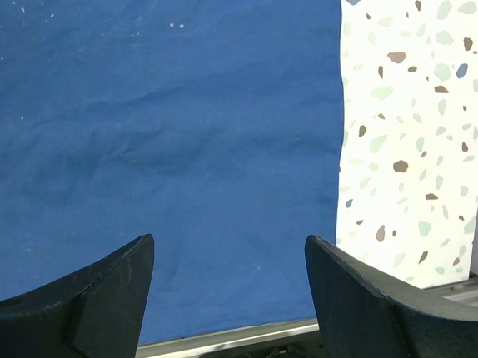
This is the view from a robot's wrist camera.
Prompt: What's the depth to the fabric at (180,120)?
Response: 296 mm

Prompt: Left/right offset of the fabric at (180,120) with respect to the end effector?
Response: 46 mm to the left

